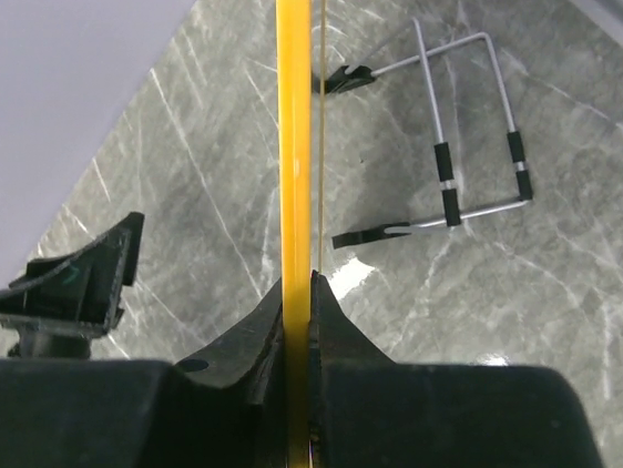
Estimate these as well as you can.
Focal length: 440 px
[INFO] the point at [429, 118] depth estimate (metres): 0.396
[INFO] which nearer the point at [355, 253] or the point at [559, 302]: point at [559, 302]
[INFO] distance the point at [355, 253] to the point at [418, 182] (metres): 0.095
